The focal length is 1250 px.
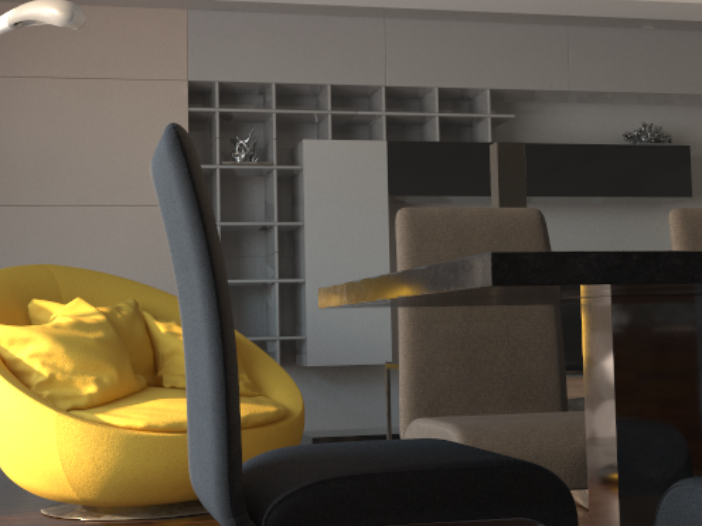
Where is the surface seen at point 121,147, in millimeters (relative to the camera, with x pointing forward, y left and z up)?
(6822, 1253, 631)

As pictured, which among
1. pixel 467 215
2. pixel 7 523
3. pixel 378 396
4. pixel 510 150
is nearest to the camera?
pixel 467 215

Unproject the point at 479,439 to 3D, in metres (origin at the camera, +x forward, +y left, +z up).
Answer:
(2.38, -0.24, -0.34)

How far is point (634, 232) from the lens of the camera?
7.87 metres

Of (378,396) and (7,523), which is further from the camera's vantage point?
(378,396)

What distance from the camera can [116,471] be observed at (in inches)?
174

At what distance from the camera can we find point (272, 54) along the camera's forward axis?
704cm

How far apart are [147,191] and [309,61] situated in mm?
1182

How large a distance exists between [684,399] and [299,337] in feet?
16.7

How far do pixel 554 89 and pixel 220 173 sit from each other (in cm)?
205

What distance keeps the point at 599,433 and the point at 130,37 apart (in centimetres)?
535

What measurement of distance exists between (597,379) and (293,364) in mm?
5385

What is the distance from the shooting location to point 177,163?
5.54 ft

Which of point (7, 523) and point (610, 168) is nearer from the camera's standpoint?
point (7, 523)

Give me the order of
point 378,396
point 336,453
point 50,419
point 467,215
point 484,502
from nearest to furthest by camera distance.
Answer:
point 484,502
point 336,453
point 467,215
point 50,419
point 378,396

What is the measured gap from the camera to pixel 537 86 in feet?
24.2

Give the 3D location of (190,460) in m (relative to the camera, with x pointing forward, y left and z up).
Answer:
(1.92, 0.25, -0.30)

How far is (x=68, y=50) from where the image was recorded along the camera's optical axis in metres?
6.80

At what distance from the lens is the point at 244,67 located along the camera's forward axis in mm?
6997

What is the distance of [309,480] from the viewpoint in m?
1.68

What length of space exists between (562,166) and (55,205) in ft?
9.70

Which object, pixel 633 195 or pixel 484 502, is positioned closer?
pixel 484 502

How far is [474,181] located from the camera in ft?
23.8
